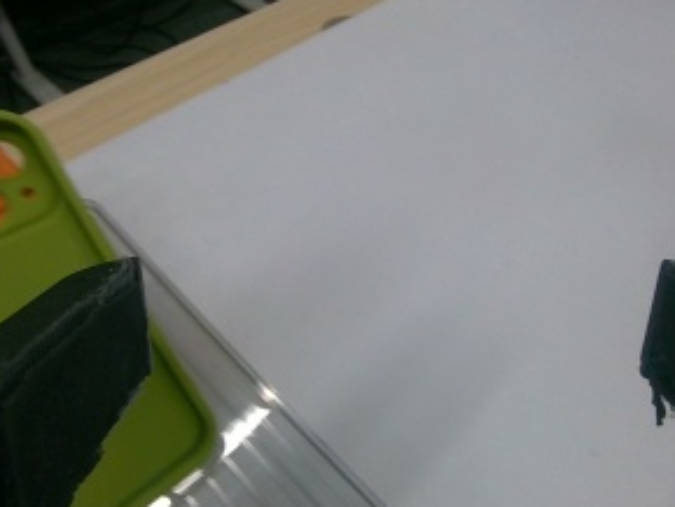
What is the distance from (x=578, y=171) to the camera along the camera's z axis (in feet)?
1.084

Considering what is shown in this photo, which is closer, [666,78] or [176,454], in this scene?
[176,454]

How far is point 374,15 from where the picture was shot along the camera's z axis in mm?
440

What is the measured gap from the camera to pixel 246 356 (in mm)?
248

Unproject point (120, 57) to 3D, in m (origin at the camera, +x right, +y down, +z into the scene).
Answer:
(-0.675, -0.611, 1.574)

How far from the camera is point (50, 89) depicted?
4.654ft

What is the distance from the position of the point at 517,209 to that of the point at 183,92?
0.896 ft

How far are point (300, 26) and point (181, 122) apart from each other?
18.5 cm

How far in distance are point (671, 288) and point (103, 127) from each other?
0.388 metres

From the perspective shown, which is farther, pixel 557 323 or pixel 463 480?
pixel 557 323

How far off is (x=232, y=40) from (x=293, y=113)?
14.4 centimetres

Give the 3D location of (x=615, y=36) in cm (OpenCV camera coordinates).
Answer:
(24.4, -19.0, 43.1)

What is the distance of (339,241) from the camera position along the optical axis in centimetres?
29.1

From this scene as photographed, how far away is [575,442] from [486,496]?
5.0cm

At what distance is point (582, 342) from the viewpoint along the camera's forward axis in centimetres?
25.7

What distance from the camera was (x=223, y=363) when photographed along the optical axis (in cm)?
24.6

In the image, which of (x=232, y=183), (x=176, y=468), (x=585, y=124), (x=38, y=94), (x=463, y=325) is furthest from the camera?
(x=38, y=94)

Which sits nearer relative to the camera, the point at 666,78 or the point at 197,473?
the point at 197,473

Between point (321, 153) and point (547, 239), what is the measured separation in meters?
0.152

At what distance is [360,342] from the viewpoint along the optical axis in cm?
25.4

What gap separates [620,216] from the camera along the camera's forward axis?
1.011 feet

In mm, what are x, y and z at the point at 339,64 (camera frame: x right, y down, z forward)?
(2, -149, 395)

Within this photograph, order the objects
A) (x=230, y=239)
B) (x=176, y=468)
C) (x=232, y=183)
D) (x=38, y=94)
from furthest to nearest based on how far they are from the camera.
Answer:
(x=38, y=94), (x=232, y=183), (x=230, y=239), (x=176, y=468)
